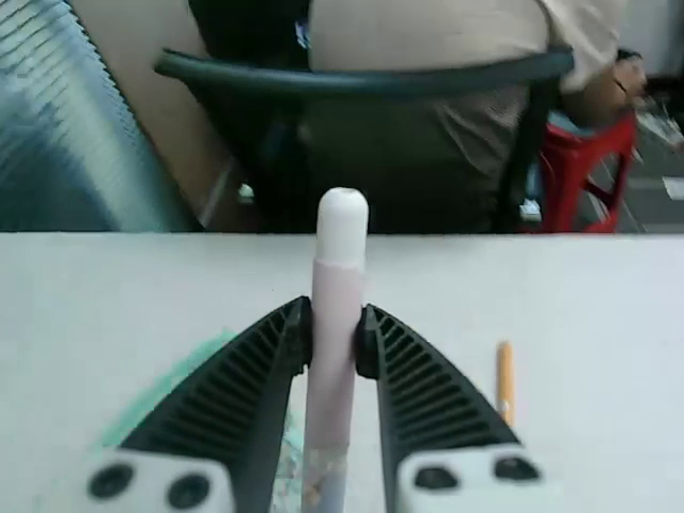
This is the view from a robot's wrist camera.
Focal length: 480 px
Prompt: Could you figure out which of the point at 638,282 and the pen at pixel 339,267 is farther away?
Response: the point at 638,282

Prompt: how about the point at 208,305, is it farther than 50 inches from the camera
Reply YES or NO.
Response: NO

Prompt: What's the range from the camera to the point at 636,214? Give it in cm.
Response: roughly 165.1 centimeters

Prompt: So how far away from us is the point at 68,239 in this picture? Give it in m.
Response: roughly 0.666 meters

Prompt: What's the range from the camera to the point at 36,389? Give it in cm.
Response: roughly 49.2 centimeters

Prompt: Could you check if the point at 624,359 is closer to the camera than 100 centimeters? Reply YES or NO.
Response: YES

